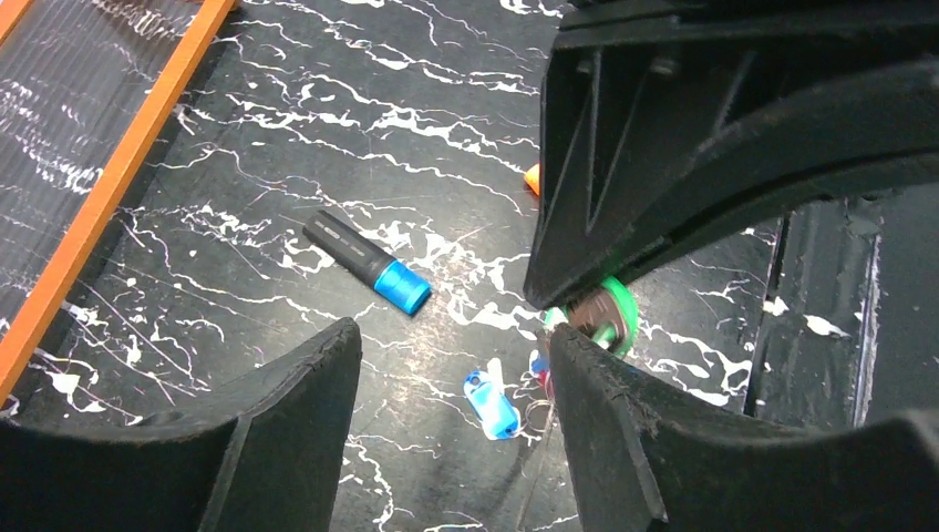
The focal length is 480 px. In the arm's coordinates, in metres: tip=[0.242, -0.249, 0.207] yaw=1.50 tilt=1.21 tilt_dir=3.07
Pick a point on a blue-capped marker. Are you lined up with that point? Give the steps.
Blue-capped marker: pixel (377, 268)
Where the gripper would land if lowered vertically: (454, 386)
Gap right in the image ≈ -0.055 m
Gap up in the image ≈ 0.079 m
Image right, in the arm's axes = (cos(yaw), sin(yaw)) = (cos(1.50), sin(1.50)) = (0.071, 0.997)
Image up, in the arm's axes = (-sin(yaw), cos(yaw)) = (-0.997, 0.071)
Move = gap right * image right + gap up * image up = -0.055 * (0.071, 0.997) + 0.079 * (-0.997, 0.071) = (-0.083, -0.049) m
Target = tip + move = (0.242, -0.249) + (-0.083, -0.049) = (0.159, -0.298) m
Distance to move = sqrt((-0.083)^2 + (-0.049)^2) = 0.096 m
Lined up (within 0.02 m)? 0.096 >= 0.02, so no
